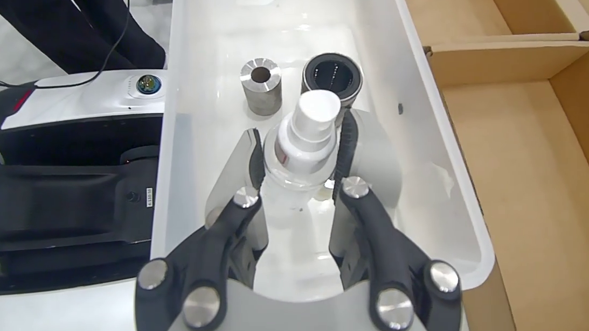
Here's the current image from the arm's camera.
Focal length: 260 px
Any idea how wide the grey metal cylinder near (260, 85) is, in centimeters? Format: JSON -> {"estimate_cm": 3.5}
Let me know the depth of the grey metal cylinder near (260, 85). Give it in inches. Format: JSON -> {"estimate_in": 9.3}
